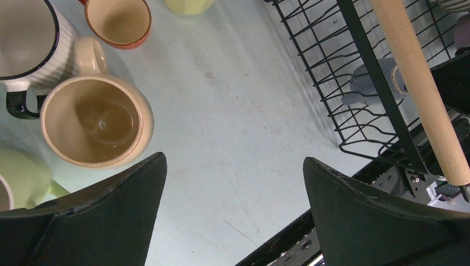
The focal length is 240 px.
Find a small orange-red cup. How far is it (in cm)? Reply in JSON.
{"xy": [118, 18], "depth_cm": 29.0}
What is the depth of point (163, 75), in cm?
32.0
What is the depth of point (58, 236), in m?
0.060
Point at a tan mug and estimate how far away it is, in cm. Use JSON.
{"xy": [97, 116], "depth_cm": 29.3}
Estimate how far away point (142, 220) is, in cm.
11.4
